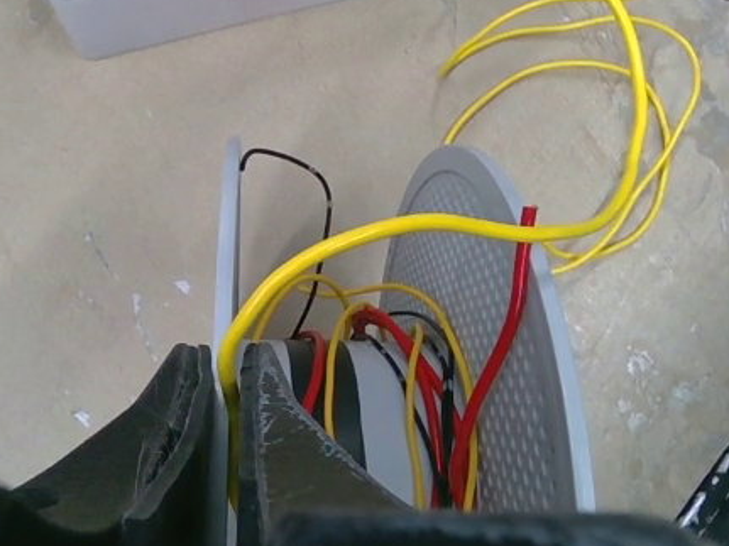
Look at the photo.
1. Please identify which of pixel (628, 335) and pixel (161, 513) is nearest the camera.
The closer one is pixel (161, 513).
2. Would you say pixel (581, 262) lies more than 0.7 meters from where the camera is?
no
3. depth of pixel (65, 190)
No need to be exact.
It's 0.31 meters away.
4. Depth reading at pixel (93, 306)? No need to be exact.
Around 0.31 meters.
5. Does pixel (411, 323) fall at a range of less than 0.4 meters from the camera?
yes
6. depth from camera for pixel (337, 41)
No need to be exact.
Estimated at 0.34 meters.
